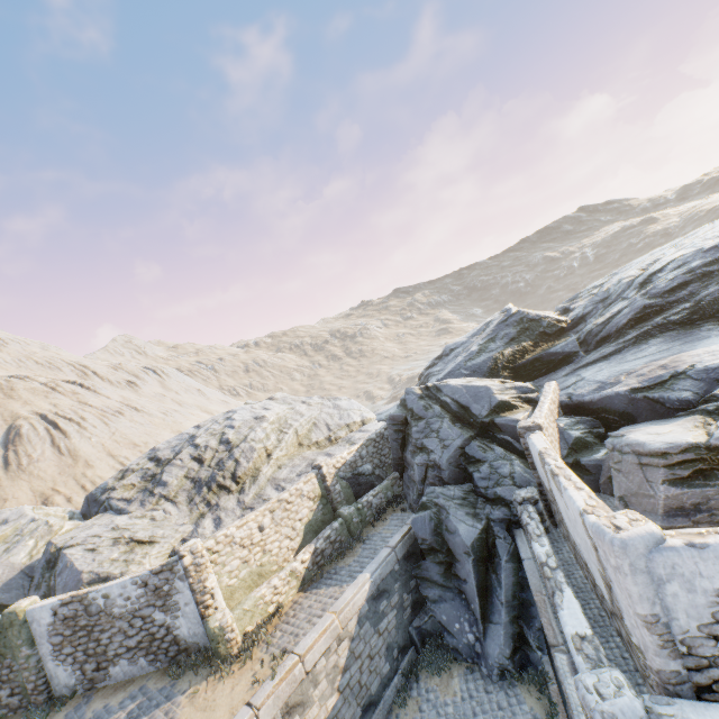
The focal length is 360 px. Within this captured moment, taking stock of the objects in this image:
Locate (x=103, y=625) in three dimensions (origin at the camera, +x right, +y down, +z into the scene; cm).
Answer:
(-798, 829, 1122)

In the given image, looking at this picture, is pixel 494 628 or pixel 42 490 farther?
pixel 42 490

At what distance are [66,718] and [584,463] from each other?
1747cm

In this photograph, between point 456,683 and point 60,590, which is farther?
point 60,590

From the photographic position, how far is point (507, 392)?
1493 cm

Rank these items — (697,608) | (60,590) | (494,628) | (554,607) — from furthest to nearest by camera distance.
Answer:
(60,590), (494,628), (554,607), (697,608)

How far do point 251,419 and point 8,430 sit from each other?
118ft

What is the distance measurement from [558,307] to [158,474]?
2772 cm

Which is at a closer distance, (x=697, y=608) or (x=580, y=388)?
(x=697, y=608)

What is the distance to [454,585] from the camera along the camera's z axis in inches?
481

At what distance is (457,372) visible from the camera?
63.2 ft

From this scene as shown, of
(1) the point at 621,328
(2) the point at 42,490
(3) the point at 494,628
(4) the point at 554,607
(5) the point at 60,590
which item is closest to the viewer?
(4) the point at 554,607

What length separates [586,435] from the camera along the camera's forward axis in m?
13.1

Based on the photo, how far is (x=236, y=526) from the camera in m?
12.4

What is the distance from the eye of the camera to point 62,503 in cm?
3278

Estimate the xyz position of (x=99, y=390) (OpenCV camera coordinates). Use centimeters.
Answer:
(-4042, 480, 5588)

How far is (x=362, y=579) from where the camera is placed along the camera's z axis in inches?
459

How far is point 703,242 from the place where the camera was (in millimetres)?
17078

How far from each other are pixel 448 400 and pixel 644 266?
548 inches

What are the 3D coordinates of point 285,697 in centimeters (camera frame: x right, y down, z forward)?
(-180, 825, 879)

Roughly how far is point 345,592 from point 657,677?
27.1 ft

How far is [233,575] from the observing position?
1188 centimetres

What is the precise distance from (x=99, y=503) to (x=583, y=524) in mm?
23004
